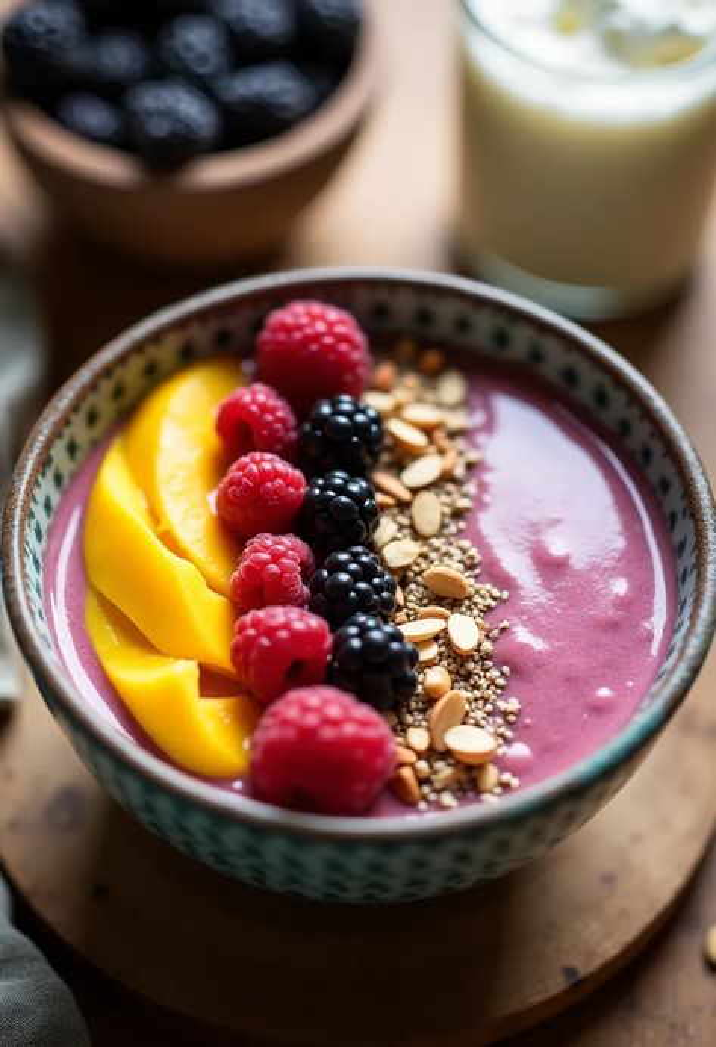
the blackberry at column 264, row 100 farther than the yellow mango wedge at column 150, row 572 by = 4 in
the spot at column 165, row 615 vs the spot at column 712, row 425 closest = The spot at column 165, row 615
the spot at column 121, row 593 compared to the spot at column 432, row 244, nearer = The spot at column 121, row 593
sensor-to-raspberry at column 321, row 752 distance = 15 in
